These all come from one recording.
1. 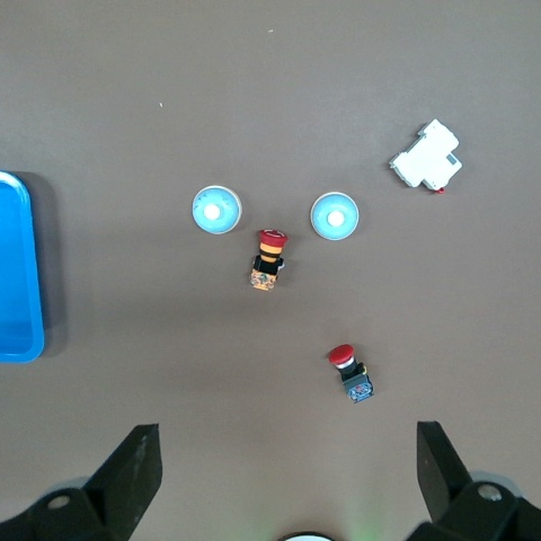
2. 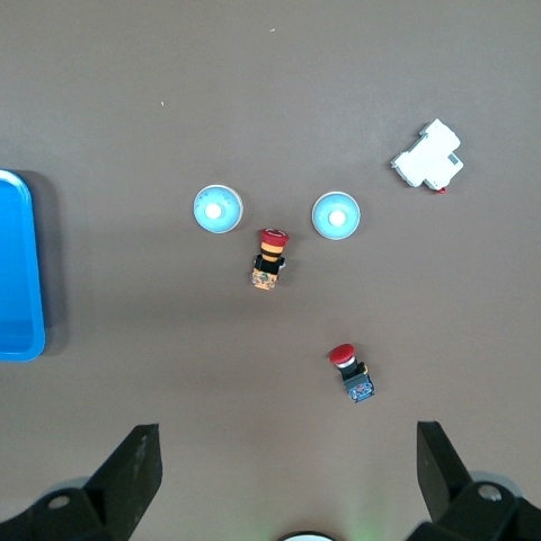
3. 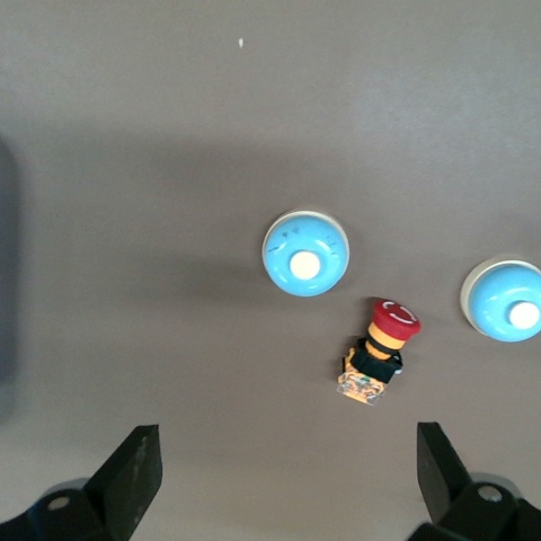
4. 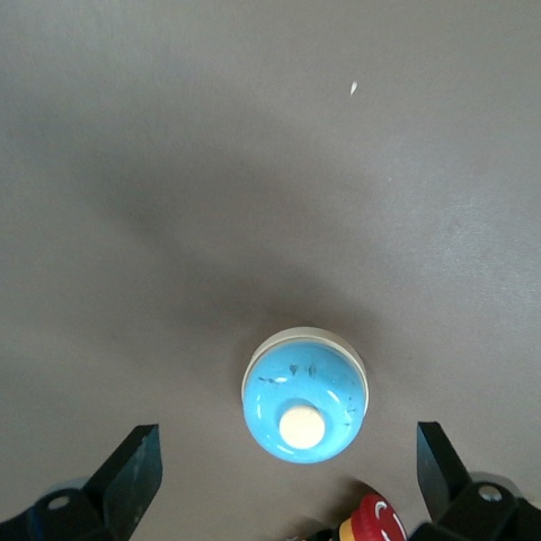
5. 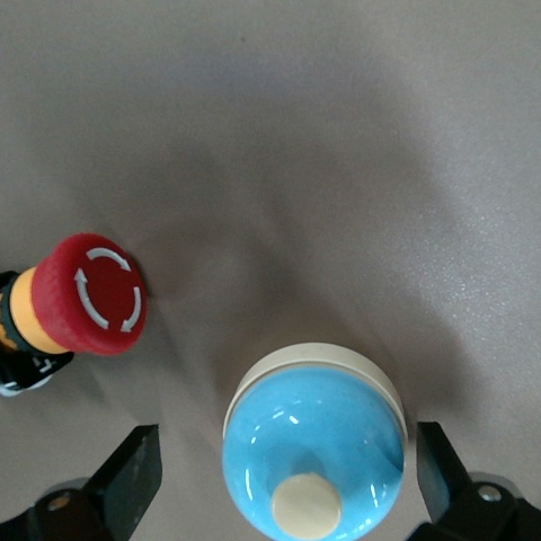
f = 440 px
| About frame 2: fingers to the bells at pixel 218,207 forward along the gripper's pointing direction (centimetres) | 40.0 |
